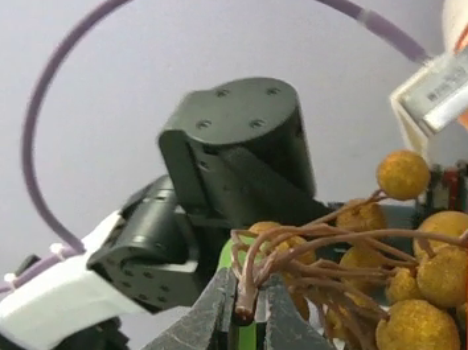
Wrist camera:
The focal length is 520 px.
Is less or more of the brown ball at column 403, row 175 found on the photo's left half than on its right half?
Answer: Less.
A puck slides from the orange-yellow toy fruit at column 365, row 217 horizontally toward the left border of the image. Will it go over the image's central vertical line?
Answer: Yes.
